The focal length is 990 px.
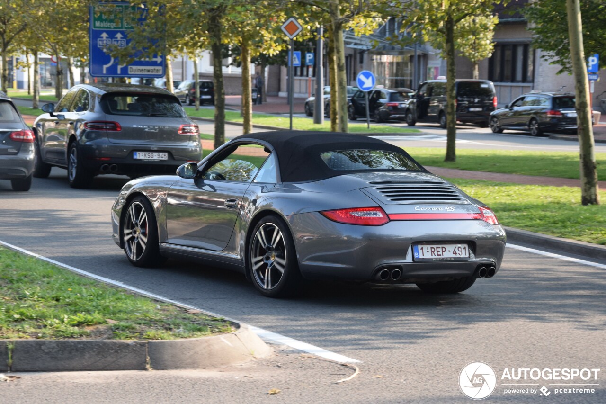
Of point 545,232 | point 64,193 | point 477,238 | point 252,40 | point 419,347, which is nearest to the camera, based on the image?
point 419,347

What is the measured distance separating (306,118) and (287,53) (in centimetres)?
1714

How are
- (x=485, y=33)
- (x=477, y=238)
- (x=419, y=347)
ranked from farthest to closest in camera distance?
(x=485, y=33) → (x=477, y=238) → (x=419, y=347)

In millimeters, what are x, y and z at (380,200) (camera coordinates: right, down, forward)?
(575, -11, 7344)

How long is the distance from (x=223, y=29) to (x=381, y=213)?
56.6 ft

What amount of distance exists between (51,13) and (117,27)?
22.8 ft

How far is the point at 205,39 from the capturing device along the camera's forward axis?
2473 centimetres

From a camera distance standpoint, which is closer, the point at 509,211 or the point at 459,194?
the point at 459,194

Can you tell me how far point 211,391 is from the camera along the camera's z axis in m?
5.15

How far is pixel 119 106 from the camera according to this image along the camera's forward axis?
1644 centimetres

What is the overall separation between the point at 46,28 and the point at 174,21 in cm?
1463

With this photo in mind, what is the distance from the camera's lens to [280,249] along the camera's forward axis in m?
7.70

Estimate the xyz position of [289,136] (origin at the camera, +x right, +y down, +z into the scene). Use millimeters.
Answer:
(-115, -555, 8391)

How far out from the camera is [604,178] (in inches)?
751

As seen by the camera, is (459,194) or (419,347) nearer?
(419,347)

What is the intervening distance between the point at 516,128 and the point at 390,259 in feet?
96.7

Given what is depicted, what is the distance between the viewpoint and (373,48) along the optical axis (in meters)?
19.2

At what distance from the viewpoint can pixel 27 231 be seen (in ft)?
37.7

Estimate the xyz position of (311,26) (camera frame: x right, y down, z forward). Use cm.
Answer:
(22, -447, 2523)

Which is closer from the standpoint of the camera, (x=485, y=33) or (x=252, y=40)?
(x=252, y=40)

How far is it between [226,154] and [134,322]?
305 cm

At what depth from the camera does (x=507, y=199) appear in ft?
48.4

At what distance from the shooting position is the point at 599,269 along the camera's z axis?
32.2 feet
